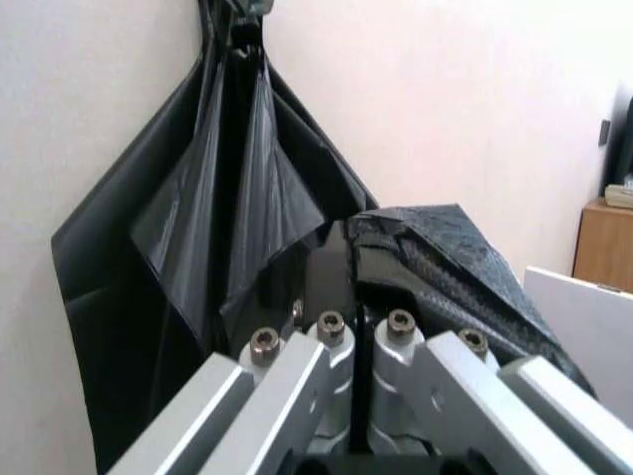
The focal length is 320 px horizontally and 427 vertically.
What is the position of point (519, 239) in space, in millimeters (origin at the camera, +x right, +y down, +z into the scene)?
(599, 5, 952)

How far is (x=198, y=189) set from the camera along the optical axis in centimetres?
22.7

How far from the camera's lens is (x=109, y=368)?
0.787 feet

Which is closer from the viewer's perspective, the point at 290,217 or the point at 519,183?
the point at 290,217

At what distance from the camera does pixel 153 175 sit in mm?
246

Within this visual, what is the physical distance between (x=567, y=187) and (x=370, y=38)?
1209 mm

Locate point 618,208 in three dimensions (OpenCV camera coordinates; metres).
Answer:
(1.427, -0.103, 1.526)

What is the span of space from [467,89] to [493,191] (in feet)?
0.790

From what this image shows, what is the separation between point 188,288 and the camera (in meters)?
0.206

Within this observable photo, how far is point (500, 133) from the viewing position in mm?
750

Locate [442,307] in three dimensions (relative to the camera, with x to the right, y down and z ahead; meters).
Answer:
(0.043, 0.018, 0.111)

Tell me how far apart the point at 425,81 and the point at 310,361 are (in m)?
0.525

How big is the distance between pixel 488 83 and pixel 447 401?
2.392ft

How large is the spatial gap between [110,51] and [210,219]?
0.396 feet

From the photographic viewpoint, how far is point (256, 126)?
10.50 inches

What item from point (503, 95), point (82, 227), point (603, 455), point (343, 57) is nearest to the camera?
point (603, 455)

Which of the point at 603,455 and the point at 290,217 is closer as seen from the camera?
the point at 603,455

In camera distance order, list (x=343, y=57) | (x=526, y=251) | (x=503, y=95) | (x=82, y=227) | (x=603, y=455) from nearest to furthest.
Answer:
1. (x=603, y=455)
2. (x=82, y=227)
3. (x=343, y=57)
4. (x=503, y=95)
5. (x=526, y=251)

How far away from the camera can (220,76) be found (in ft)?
0.859

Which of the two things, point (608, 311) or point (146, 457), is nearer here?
point (146, 457)

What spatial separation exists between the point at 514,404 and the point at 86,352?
26.2 cm

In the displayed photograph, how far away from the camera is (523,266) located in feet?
3.319

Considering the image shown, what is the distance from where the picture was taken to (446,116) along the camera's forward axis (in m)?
0.583
